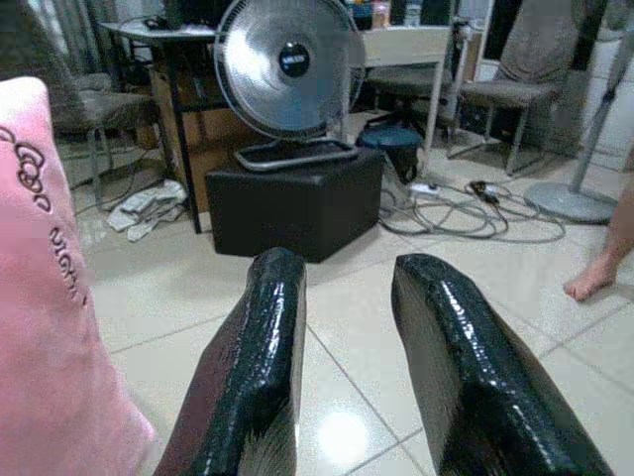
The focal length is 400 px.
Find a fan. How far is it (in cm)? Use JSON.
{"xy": [289, 57], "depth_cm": 113.3}
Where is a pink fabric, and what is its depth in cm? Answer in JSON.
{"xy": [69, 416], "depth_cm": 34.1}
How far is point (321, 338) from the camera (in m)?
1.018
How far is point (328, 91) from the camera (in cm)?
120.0
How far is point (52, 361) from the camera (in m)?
0.317
